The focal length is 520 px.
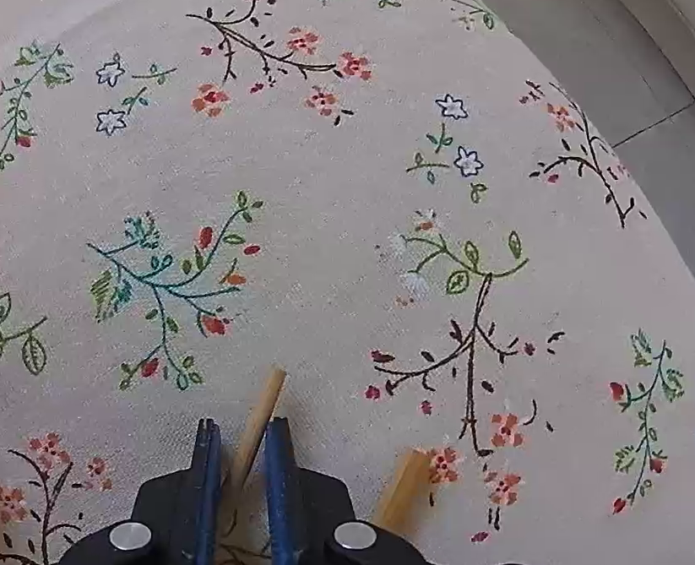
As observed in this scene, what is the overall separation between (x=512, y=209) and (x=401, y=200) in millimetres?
34

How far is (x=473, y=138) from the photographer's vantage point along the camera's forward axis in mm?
150

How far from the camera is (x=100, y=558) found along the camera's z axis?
0.062 metres

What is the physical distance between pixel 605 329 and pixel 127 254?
13.8 cm

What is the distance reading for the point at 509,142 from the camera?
0.152 m

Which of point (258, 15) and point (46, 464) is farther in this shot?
point (258, 15)

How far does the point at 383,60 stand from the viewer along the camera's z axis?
0.153m

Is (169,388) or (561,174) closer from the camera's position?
(169,388)

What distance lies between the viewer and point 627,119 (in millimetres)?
501

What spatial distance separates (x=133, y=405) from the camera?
118 mm

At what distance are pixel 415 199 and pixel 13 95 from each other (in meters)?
0.128

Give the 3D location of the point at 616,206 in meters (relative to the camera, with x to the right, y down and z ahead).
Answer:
(0.089, -0.025, 0.153)

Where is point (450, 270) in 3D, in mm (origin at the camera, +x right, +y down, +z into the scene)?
(28, -3, 139)

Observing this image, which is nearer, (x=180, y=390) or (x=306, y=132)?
(x=180, y=390)

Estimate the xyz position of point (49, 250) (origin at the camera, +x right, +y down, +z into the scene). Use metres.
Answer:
(-0.079, -0.010, 0.124)

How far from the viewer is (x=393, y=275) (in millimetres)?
136

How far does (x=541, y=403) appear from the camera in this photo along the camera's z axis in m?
0.135

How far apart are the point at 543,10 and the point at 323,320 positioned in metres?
0.564

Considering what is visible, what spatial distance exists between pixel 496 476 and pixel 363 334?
5.3 centimetres

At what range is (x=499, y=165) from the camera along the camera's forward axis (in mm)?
150

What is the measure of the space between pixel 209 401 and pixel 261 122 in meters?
0.078
